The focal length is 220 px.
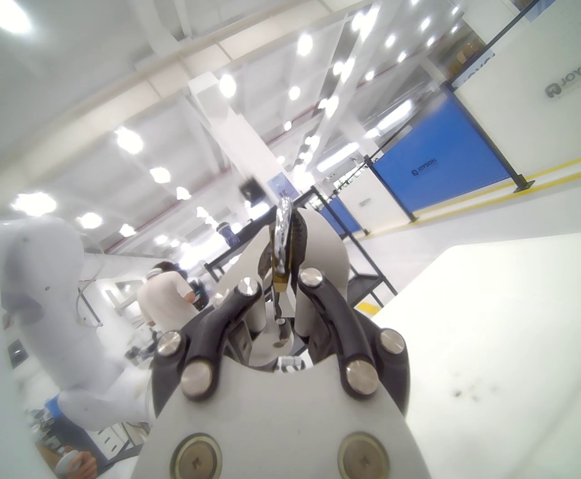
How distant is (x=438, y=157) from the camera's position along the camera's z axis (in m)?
2.258

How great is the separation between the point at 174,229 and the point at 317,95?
571.1 centimetres

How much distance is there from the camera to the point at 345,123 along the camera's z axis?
22.870ft

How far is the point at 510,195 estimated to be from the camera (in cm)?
176.8

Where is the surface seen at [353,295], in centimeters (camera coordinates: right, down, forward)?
(43.7, 41.8, 137.6)

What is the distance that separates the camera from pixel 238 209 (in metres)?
6.621

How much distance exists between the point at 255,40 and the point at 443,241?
4.174m

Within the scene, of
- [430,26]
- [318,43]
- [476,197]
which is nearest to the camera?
[476,197]

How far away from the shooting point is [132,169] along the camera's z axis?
435.5cm

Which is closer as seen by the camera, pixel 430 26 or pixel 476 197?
pixel 476 197

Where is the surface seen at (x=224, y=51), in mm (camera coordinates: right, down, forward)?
(-971, -2933, 3473)

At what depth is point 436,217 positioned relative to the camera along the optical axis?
260.8 cm

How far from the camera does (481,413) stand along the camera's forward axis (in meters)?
0.239

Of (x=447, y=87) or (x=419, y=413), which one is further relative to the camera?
(x=447, y=87)

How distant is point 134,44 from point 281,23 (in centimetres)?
242.0

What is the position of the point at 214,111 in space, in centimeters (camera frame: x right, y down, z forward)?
(-121.2, -204.5, 375.1)

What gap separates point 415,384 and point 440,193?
279.7cm

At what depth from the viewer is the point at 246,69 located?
401.0 cm

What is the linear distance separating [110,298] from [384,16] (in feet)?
30.856

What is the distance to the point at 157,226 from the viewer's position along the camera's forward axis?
6.247 m

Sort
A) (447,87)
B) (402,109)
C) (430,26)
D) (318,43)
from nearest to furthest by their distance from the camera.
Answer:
(447,87) < (318,43) < (430,26) < (402,109)

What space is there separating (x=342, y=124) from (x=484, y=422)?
308.21 inches

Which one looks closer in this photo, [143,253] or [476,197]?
[476,197]
